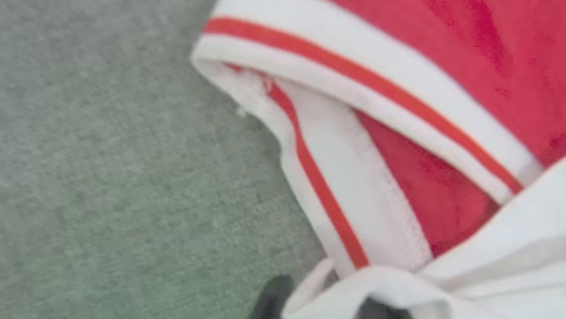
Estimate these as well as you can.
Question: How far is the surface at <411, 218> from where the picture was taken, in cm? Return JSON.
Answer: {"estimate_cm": 11.6}

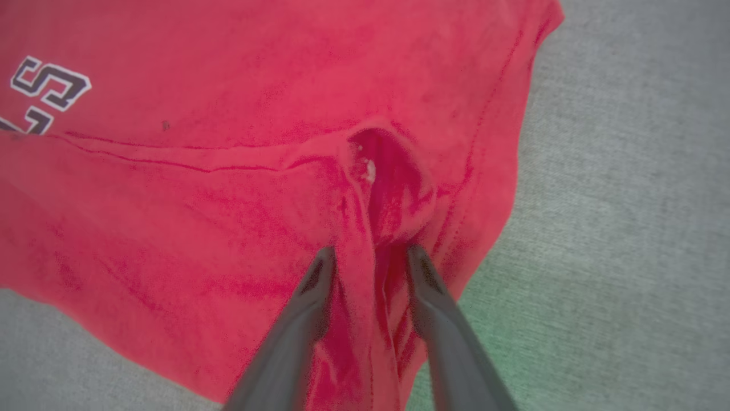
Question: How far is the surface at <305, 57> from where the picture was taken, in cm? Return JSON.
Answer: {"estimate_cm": 13.0}

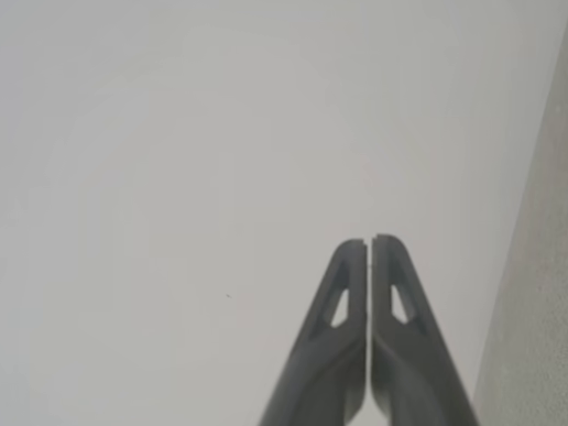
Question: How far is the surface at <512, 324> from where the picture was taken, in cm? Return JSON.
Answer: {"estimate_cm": 43.1}

